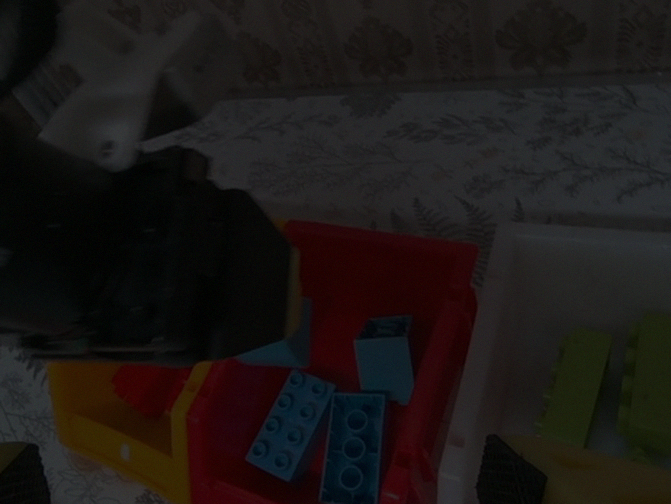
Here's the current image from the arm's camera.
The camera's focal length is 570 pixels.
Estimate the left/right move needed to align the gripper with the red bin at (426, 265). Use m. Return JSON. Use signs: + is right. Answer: {"right_m": 0.098}
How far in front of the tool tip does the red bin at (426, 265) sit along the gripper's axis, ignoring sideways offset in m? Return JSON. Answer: {"result_m": 0.220}
